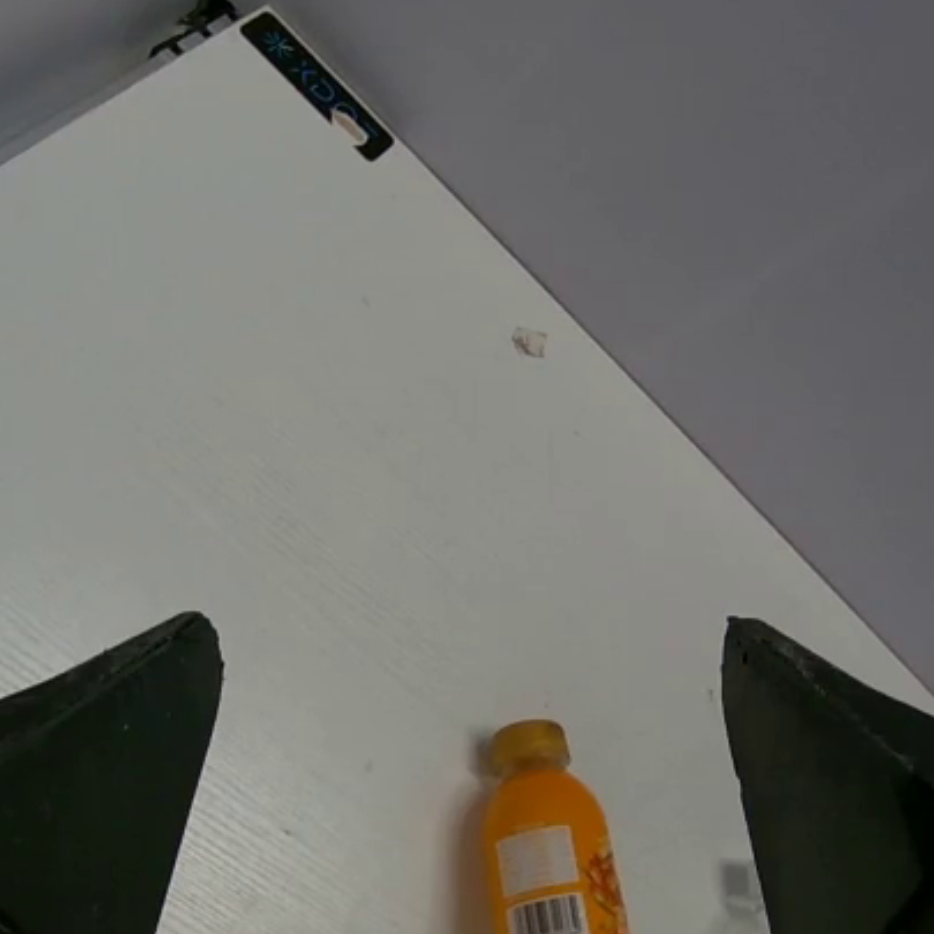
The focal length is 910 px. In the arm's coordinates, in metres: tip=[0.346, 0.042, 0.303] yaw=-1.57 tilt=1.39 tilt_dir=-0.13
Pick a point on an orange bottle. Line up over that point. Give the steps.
Orange bottle: at (550, 859)
Where the gripper would land: (47, 835)
Gap right in the image ≈ 0.208 m
Gap up in the image ≈ 0.002 m
Image right, in the arm's axes = (cos(yaw), sin(yaw)) = (cos(-1.57), sin(-1.57)) = (0.001, -1.000)
Image up, in the arm's axes = (-sin(yaw), cos(yaw)) = (1.000, 0.001)
Move = gap right · image right + gap up · image up = 0.208 · (0.001, -1.000) + 0.002 · (1.000, 0.001) = (0.002, -0.208) m
Target = tip + move = (0.346, 0.042) + (0.002, -0.208) = (0.348, -0.166) m
Length of the move = √(0.002² + (-0.208)²) = 0.208 m
Lined up before moving (within 0.02 m)? 0.208 ≥ 0.02, so no
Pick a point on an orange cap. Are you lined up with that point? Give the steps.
Orange cap: at (524, 743)
Where the gripper would land: (47, 835)
Gap right in the image ≈ 0.210 m
Gap up in the image ≈ 0.061 m
Image right, in the arm's axes = (cos(yaw), sin(yaw)) = (cos(-1.57), sin(-1.57)) = (0.001, -1.000)
Image up, in the arm's axes = (-sin(yaw), cos(yaw)) = (1.000, 0.001)
Move = gap right · image right + gap up · image up = 0.210 · (0.001, -1.000) + 0.061 · (1.000, 0.001) = (0.061, -0.210) m
Target = tip + move = (0.346, 0.042) + (0.061, -0.210) = (0.407, -0.168) m
Length of the move = √(0.061² + (-0.210)²) = 0.219 m
Lined up (within 0.02 m)? 0.219 ≥ 0.02, so no
